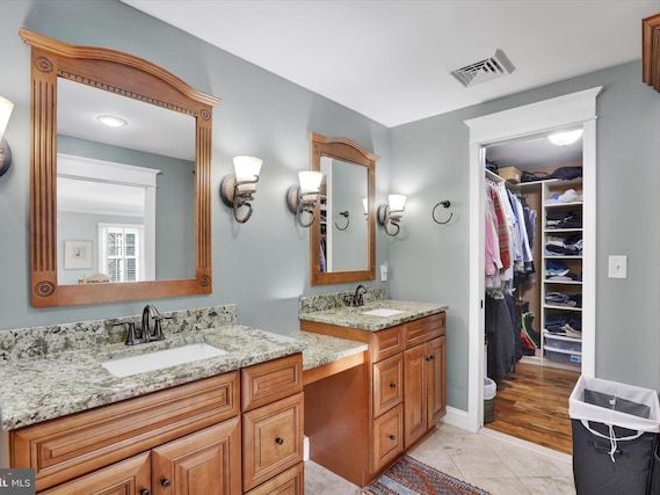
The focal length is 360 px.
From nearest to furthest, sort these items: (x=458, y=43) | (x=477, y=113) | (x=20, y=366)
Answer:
(x=20, y=366)
(x=458, y=43)
(x=477, y=113)

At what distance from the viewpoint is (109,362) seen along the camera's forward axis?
138cm

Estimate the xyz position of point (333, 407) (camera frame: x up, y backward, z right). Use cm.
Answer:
(-98, -218, 2)

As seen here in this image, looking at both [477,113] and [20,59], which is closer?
[20,59]

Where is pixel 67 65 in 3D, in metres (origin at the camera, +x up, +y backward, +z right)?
(0.74, -1.43, -1.06)

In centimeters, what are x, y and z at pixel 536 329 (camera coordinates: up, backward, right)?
(-98, -426, 244)

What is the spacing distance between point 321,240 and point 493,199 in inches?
69.7

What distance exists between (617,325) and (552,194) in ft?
8.23

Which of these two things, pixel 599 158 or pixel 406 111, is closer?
pixel 599 158

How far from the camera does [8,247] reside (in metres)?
1.30

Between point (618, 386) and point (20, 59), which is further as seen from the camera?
point (618, 386)

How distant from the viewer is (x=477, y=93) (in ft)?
8.28

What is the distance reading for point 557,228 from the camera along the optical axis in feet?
13.3

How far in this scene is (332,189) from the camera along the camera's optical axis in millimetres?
2598

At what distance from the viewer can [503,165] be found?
168 inches

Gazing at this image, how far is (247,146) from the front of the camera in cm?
206

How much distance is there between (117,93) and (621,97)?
273cm

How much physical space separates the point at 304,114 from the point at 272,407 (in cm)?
182

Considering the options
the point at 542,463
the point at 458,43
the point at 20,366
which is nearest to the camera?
the point at 20,366

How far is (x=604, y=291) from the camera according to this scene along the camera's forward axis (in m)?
2.18

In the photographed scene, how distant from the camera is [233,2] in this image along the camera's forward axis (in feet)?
5.28

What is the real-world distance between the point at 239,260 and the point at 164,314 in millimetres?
509

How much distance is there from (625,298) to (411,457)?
162cm
